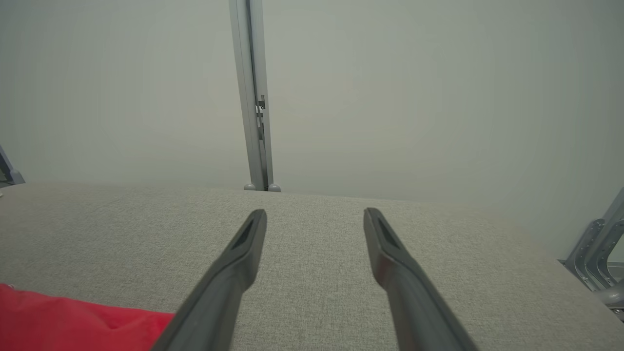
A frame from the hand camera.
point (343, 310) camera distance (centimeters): 21.9
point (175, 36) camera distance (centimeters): 57.8
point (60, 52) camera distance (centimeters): 61.7
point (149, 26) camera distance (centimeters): 57.2
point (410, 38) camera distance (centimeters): 52.8
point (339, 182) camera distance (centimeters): 71.6
